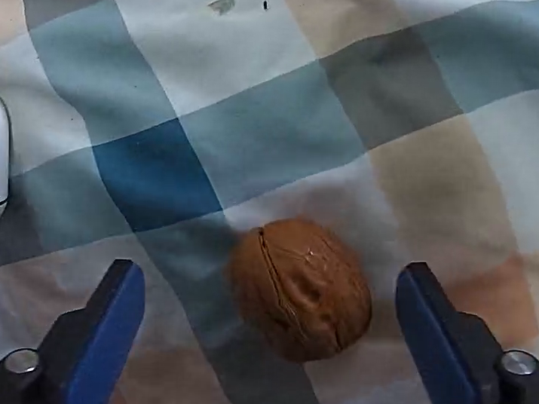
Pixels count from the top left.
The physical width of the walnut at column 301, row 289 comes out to 3.4 centimetres.
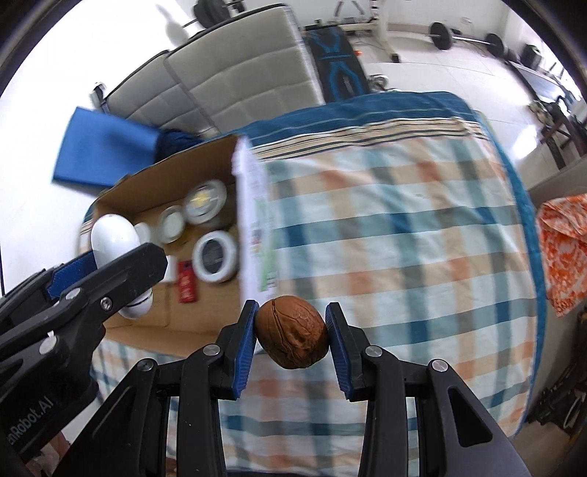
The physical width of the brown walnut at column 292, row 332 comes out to 3.2 centimetres.
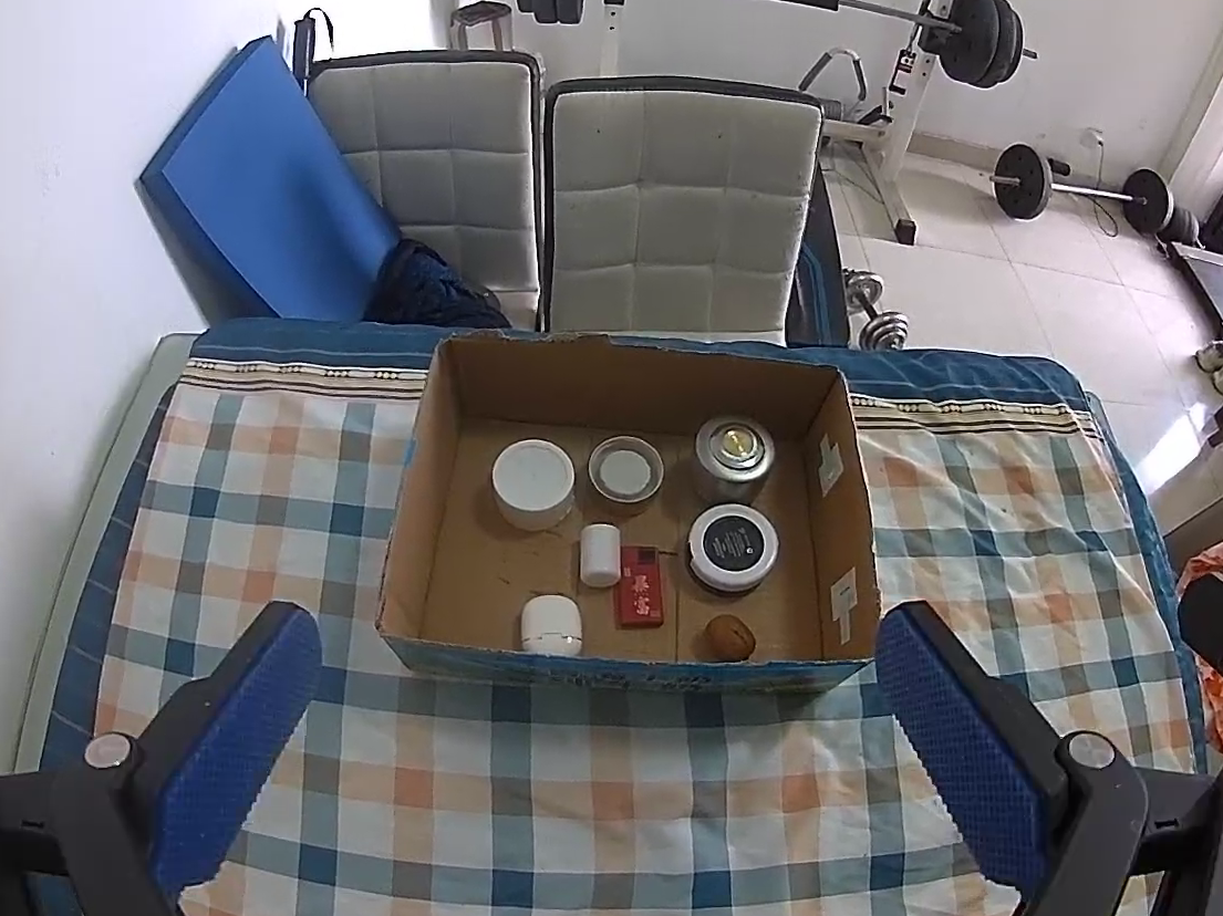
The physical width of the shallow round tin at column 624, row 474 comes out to 6.4 centimetres.
